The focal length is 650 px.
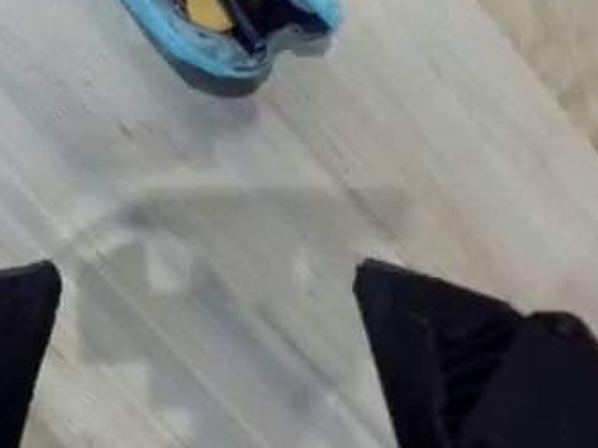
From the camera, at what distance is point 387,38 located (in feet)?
1.339

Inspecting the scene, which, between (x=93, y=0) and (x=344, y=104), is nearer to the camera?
(x=93, y=0)

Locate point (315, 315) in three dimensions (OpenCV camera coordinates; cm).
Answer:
(1.0, 5.8, 41.7)

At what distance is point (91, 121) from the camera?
0.379 metres

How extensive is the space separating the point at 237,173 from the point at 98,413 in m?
0.175

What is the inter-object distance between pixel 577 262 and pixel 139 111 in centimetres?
29.4

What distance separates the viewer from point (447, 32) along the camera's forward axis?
41.5 centimetres

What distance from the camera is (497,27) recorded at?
420 mm

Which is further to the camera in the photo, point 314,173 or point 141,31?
point 314,173

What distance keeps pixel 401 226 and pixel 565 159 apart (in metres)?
0.111

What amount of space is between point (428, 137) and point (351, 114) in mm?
50

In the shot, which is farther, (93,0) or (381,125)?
(381,125)

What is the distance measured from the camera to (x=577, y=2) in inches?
16.87

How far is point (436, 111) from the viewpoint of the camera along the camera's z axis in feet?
1.373

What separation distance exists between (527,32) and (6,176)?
1.082ft

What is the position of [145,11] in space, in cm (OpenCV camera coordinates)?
(-7.2, -9.9, 29.7)

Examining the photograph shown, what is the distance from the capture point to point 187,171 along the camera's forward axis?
39.3 cm

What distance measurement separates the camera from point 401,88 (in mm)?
413

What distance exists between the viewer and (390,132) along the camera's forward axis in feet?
1.359

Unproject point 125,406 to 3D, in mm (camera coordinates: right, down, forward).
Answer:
(-109, 116, 399)

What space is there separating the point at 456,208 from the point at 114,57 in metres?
0.231
